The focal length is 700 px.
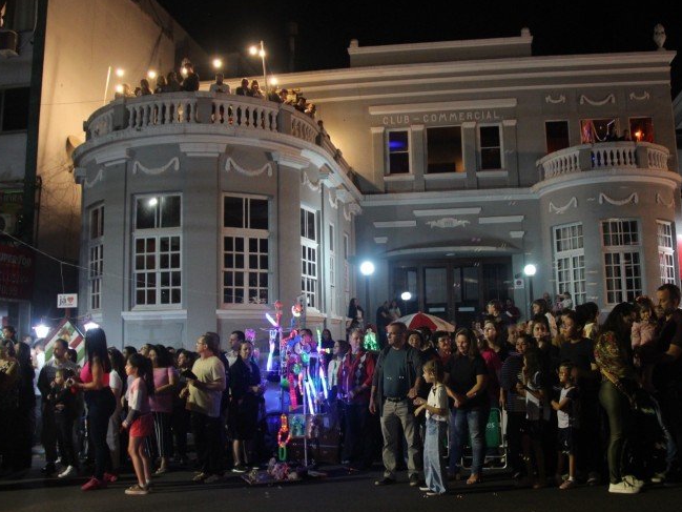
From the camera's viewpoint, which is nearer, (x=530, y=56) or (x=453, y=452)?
(x=453, y=452)

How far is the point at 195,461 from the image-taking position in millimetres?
10354

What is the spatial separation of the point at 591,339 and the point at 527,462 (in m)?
1.60

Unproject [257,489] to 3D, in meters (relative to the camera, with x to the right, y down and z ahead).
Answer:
(-0.98, 2.77, 8.28)

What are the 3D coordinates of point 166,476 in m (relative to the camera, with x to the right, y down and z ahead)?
(-2.34, 2.97, 9.41)

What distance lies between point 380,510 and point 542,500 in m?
1.69

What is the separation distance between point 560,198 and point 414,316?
23.3 ft

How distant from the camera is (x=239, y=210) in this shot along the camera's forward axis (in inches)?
582

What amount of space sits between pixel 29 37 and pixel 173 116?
675 cm

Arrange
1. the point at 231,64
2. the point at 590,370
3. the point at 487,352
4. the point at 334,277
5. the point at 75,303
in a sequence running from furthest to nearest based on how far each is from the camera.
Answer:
the point at 231,64, the point at 334,277, the point at 75,303, the point at 487,352, the point at 590,370

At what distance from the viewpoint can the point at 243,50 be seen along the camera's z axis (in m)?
26.3

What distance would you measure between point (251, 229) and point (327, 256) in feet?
9.12

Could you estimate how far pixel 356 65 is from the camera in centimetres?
2161

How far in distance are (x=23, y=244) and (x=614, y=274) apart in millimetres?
15305

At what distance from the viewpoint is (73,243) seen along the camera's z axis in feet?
60.8

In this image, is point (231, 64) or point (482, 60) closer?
point (482, 60)

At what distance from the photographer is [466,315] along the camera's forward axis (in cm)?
2065

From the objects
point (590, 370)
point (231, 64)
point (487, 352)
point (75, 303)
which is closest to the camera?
point (590, 370)

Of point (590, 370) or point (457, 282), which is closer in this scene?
point (590, 370)

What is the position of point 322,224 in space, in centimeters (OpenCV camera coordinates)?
(-46, -76, 1685)

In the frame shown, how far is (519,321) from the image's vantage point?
63.1 ft

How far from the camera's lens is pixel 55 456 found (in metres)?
10.0

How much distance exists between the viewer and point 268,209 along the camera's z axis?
15.1 m
